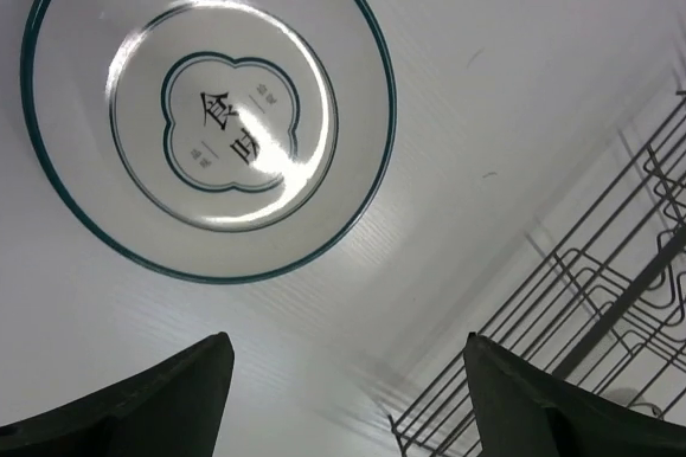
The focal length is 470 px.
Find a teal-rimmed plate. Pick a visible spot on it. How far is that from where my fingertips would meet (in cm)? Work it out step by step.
Where the fingertips would meet: at (346, 342), depth ≈ 14.9 cm
Teal-rimmed plate: at (213, 135), depth ≈ 24.2 cm
Forward = object depth - fingertip depth = 24.2 - 14.9 = 9.3 cm
Right of the fingertips ≈ -7.4 cm
Down from the fingertips ≈ -9.7 cm
Distance = sqrt(forward^2 + right^2 + down^2) = sqrt(9.3^2 + (-7.4)^2 + (-9.7)^2) = 15.3 cm
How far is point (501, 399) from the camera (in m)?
0.11
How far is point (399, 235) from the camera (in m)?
0.32
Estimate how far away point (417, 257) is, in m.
0.33
